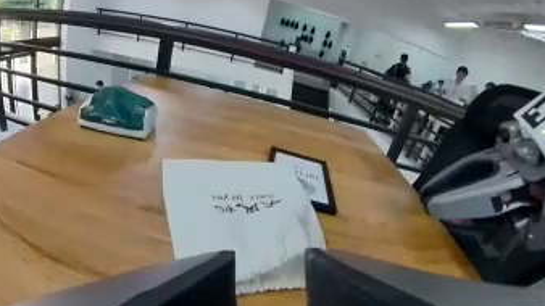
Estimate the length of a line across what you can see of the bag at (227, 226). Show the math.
Actual span: about 22.0 cm
Opposite edges: (168, 226), (320, 226)
Span in the image = 320 - 168 = 152 px
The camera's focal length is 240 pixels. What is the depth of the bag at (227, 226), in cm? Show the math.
Distance = focal length * actual span / span in the image = 240 * 22.0 / 152 = 34.7 cm
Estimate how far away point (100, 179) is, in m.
0.356
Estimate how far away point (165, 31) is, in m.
1.013
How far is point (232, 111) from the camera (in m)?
0.811
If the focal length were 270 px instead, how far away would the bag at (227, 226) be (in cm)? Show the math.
Distance = focal length * actual span / span in the image = 270 * 22.0 / 152 = 39.1 cm
